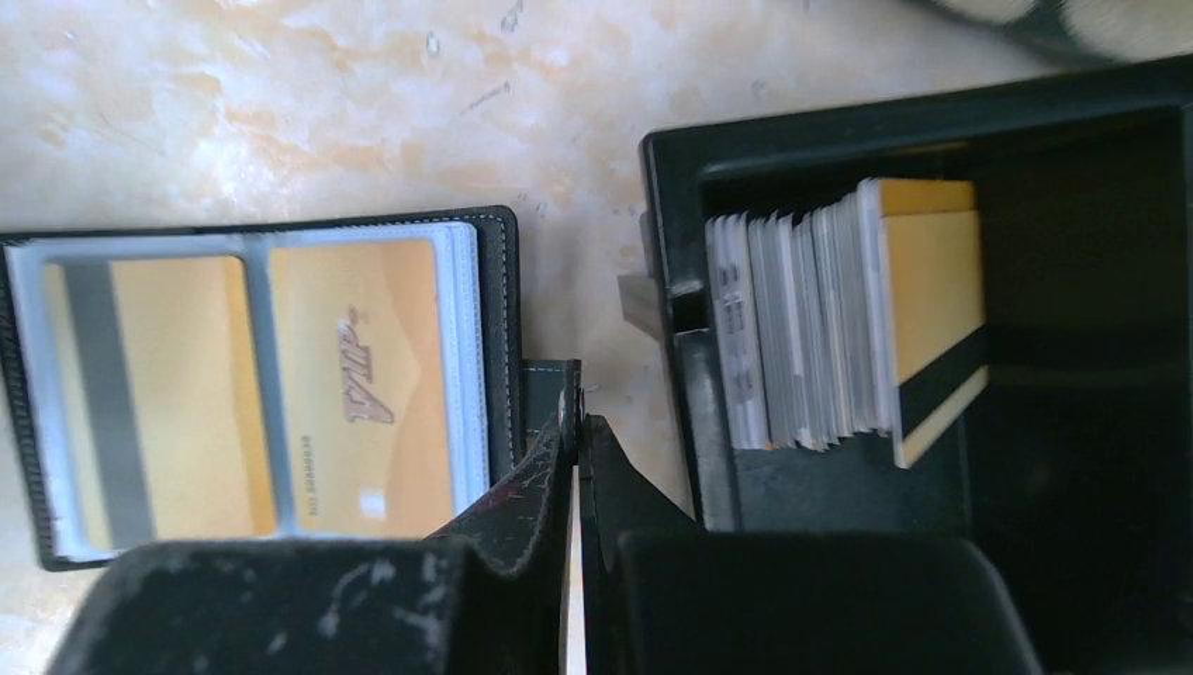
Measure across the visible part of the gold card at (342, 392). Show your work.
True size ≈ 4.7 cm
Endpoints: (283, 397), (443, 385)
Apparent size = √((443 − 283)² + (397 − 385)²) = 160 px
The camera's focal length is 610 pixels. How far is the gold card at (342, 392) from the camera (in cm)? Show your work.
Depth = focal length × true size / apparent size = 610 × 4.7 / 160 = 17.9 cm
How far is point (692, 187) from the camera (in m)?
0.115
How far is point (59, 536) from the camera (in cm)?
17.9
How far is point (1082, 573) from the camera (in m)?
0.170
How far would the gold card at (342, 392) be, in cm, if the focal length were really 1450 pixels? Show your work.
Depth = focal length × true size / apparent size = 1450 × 4.7 / 160 = 42.6 cm
